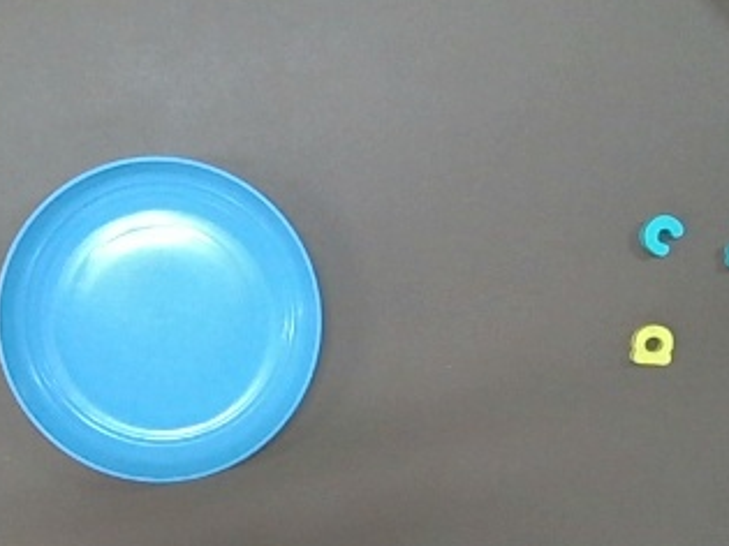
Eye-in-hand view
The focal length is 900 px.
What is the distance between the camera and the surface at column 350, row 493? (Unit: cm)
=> The estimated depth of the surface at column 350, row 493 from the camera is 57.4cm.
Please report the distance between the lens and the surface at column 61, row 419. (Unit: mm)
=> From where the picture was taken, the surface at column 61, row 419 is about 531mm away.
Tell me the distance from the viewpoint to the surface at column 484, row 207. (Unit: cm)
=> From the lens, the surface at column 484, row 207 is about 58.1cm away.
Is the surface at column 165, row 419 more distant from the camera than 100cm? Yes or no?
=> No.
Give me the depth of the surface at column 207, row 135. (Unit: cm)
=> In camera coordinates, the surface at column 207, row 135 has a depth of 55.4cm.
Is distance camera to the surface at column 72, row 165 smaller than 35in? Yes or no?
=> Yes.
